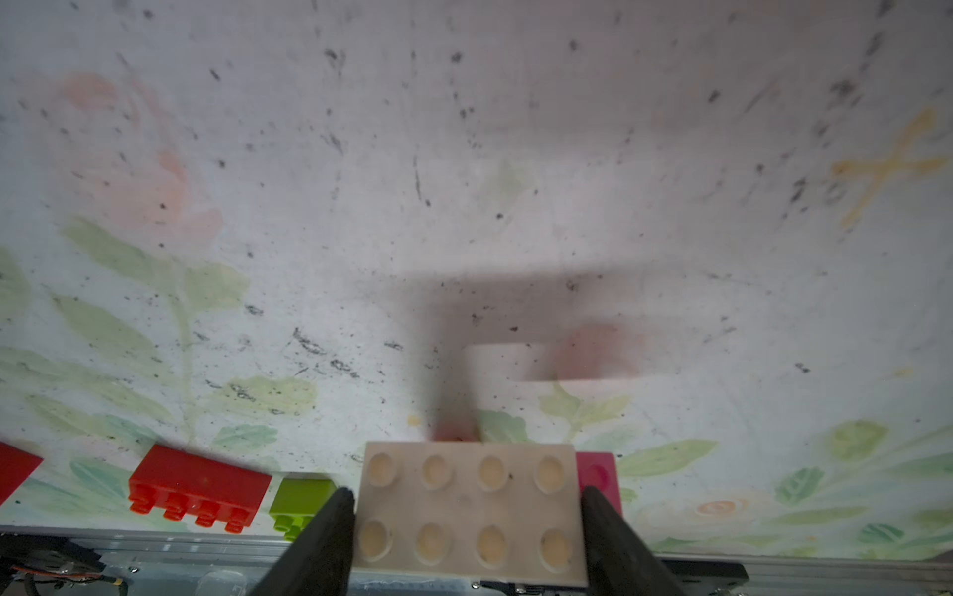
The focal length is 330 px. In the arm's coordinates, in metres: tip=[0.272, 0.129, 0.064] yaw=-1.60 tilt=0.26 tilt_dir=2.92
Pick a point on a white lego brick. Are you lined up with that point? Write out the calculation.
White lego brick: pixel (472, 510)
Going straight down, the gripper lands at: (476, 357)
Error right in the picture ~ 0.001 m
Error up in the picture ~ 0.013 m, ignoring height (the point only appears below the landing spot because of the viewpoint)
Picture right, in the arm's axes = (cos(yaw), sin(yaw)) = (cos(-1.60), sin(-1.60)) = (-0.029, -1.000)
Picture up, in the arm's axes = (-sin(yaw), cos(yaw)) = (1.000, -0.029)
Move = error right * picture right + error up * picture up = 0.001 * (-0.029, -1.000) + 0.013 * (1.000, -0.029) = (0.013, -0.001) m
New position = tip + move = (0.272, 0.129) + (0.013, -0.001) = (0.285, 0.128) m
Distance to move = sqrt(0.013**2 + (-0.001)**2) = 0.013 m
Lined up (within 0.02 m)? 0.013 < 0.02, so yes
